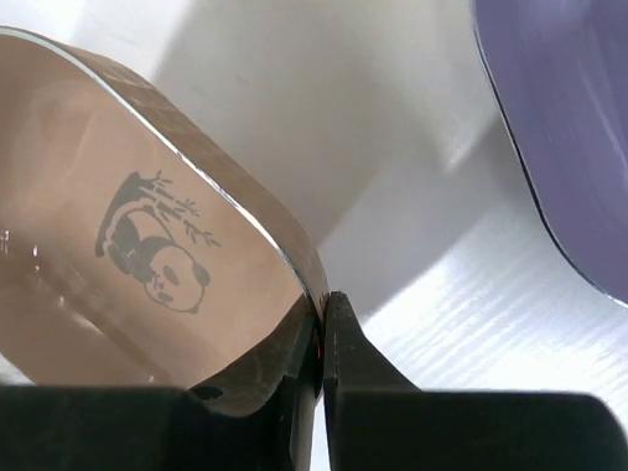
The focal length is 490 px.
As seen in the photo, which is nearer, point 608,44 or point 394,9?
point 608,44

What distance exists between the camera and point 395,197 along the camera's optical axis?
19.6 cm

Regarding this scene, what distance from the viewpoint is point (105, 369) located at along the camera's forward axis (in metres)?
0.197

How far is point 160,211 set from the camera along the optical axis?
0.186 meters

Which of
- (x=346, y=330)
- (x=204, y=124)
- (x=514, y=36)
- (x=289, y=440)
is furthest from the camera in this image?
(x=204, y=124)

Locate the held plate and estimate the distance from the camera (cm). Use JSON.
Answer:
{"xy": [123, 262], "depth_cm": 19.9}

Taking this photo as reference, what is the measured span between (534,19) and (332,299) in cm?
11.0

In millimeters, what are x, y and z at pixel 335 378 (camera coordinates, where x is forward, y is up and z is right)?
(82, -24, 4)

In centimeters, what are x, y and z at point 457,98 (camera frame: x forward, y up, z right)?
(17.5, 5.0, 5.2)

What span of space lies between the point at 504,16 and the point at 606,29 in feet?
0.112

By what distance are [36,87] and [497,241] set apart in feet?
0.571

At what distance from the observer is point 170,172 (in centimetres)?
17.9

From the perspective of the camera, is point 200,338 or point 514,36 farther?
point 200,338

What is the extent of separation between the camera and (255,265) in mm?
178

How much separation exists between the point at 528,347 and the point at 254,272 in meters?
0.112

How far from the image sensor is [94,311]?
0.207m

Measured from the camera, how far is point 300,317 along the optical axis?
0.390ft

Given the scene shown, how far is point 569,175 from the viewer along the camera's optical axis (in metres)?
0.153
